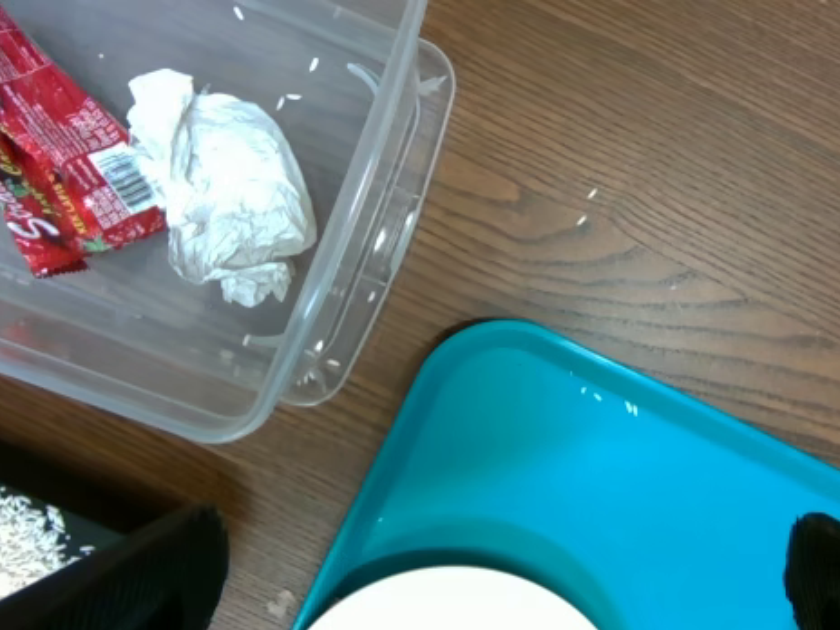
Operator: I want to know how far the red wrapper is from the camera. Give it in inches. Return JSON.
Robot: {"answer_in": 10.1}
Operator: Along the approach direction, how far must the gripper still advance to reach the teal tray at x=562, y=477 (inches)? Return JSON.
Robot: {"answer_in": 6.7}
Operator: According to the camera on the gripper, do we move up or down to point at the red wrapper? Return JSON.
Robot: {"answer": "up"}
